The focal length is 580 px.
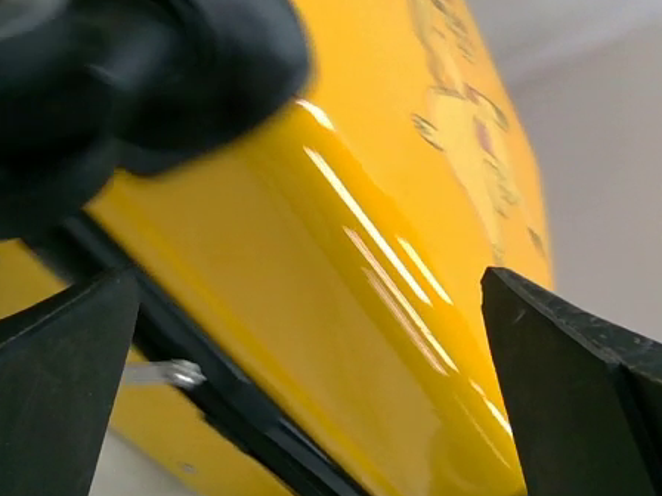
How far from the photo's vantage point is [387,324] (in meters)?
0.235

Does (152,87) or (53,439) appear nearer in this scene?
(53,439)

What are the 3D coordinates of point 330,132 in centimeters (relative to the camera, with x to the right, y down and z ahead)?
(0.0, -3.9, 19.4)

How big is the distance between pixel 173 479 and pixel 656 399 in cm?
36.4

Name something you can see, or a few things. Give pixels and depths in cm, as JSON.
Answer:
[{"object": "glossy yellow shell", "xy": [340, 253], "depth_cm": 21.4}]

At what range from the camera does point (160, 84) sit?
16.9 centimetres

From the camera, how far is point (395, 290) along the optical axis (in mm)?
225

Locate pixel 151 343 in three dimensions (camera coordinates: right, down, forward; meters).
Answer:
(-0.078, 0.041, 0.252)

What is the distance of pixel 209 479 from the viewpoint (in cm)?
37.4

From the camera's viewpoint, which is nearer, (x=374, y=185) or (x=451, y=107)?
(x=374, y=185)

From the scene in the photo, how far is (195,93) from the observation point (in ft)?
0.579

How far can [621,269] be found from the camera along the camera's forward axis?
2.643 ft

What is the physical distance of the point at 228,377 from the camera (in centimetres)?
26.4

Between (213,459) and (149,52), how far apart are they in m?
0.272

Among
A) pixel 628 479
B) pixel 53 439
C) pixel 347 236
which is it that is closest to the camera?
pixel 628 479

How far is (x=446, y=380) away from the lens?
254 millimetres

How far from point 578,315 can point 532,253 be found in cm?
30.8

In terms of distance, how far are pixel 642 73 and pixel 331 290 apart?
0.768 meters
